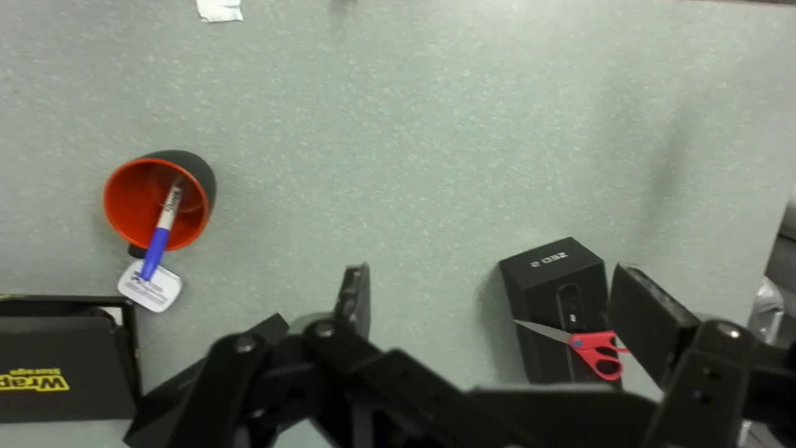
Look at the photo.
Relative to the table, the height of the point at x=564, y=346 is 8.1 centimeters.
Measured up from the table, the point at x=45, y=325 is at 5.8 centimeters.
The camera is 51.2 centimeters above the table.
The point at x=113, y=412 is 3.4 centimeters above the table.
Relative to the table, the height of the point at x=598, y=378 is 8.3 centimeters.
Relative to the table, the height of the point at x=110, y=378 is 4.7 centimeters.
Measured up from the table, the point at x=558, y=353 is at 7.9 centimeters.
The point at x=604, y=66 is 0.0 centimeters above the table.
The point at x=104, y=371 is 4.9 centimeters above the table.
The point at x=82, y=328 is 6.2 centimeters above the table.
